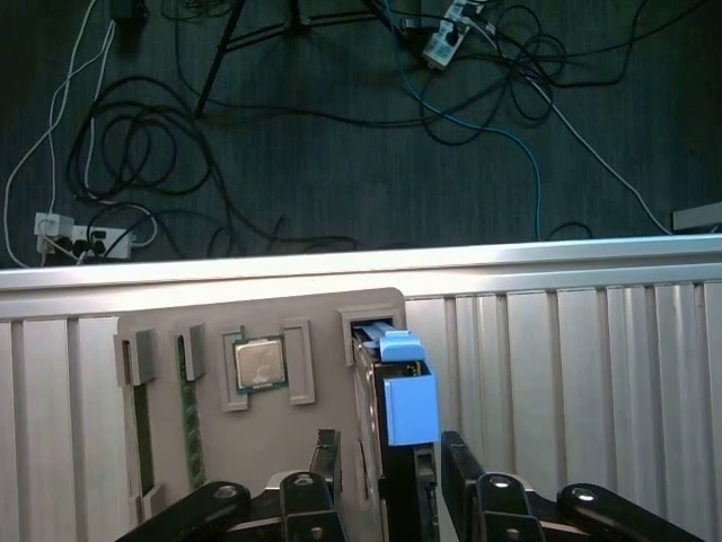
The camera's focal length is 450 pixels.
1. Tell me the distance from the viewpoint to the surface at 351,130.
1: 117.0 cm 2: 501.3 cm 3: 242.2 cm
1
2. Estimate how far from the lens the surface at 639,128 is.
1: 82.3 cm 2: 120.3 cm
2
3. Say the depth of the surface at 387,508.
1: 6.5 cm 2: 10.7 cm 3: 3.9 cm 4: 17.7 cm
4
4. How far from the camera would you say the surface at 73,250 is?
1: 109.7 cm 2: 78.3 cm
1
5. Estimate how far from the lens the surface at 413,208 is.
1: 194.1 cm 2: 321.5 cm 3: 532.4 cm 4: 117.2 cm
4
